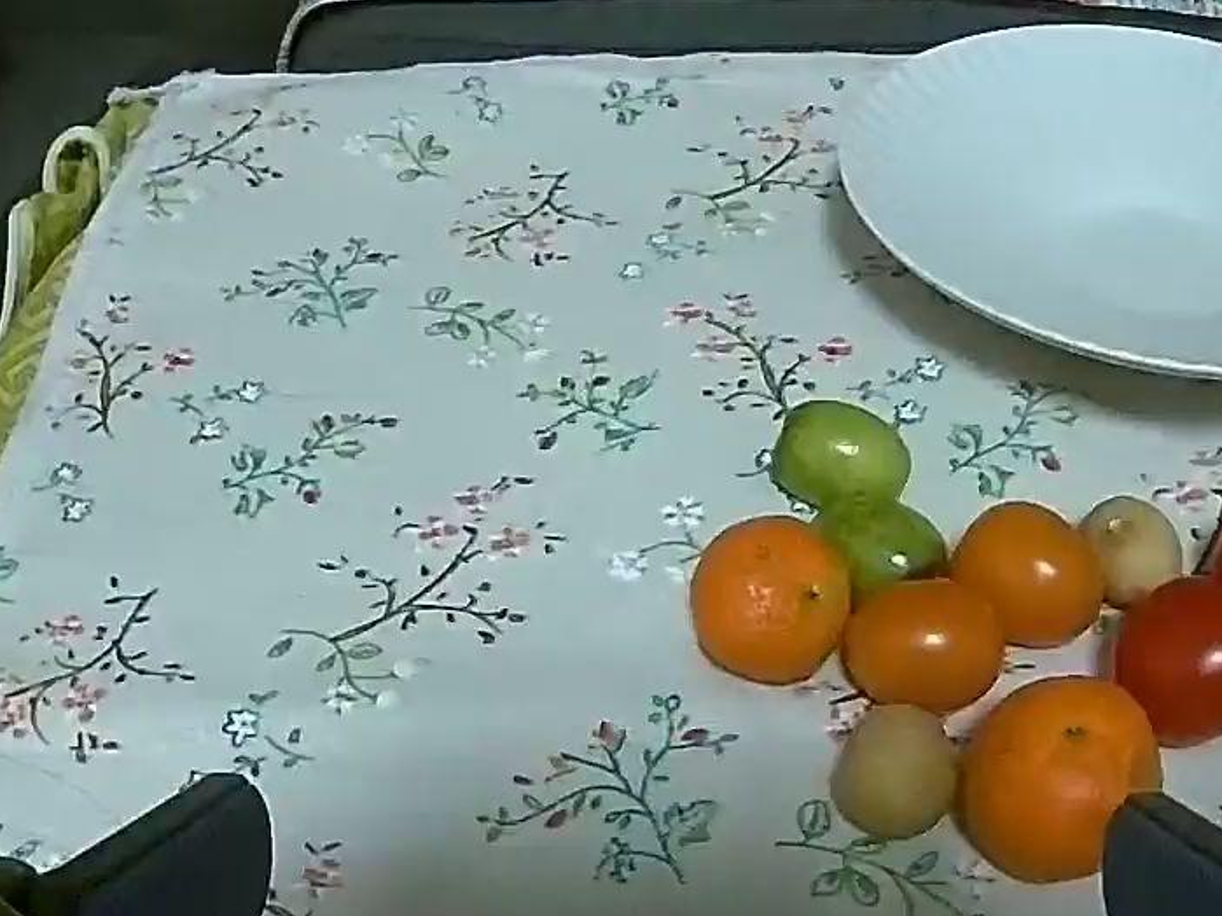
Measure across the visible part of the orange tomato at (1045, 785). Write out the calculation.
Actual span ≈ 4.4 cm
Opposite edges: (990, 860), (1119, 687)
Span in the image = √((1119 − 990)² + (860 − 687)²) = 216 px
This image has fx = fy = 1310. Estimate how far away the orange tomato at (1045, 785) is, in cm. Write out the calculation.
Distance from the camera = focal length × actual span / span in the image = 1310 × 4.4 / 216 = 26.7 cm
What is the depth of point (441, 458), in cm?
36.2
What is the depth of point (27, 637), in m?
0.311
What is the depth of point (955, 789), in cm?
27.5
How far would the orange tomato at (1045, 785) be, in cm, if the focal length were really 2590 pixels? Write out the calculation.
Distance from the camera = focal length × actual span / span in the image = 2590 × 4.4 / 216 = 52.8 cm
